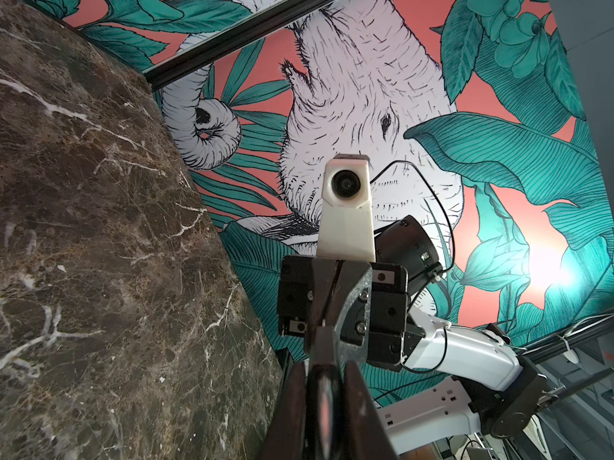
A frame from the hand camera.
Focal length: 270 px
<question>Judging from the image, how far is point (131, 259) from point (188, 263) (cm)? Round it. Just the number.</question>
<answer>12</answer>
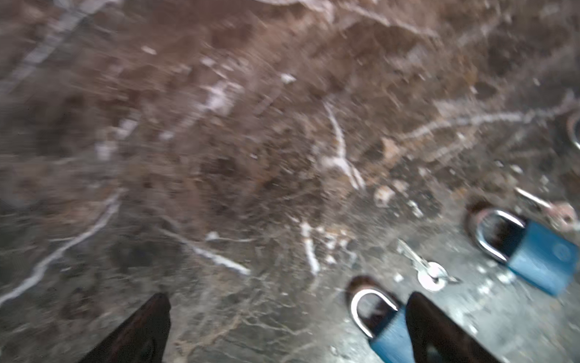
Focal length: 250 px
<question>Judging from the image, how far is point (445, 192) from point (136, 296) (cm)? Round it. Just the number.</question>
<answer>27</answer>
